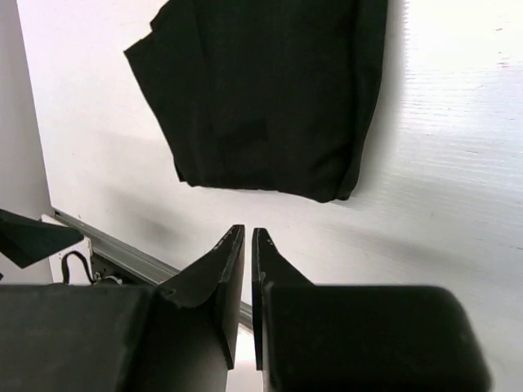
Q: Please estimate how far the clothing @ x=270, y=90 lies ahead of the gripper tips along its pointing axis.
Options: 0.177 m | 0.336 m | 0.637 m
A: 0.177 m
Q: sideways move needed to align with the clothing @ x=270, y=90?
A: 0.012 m right
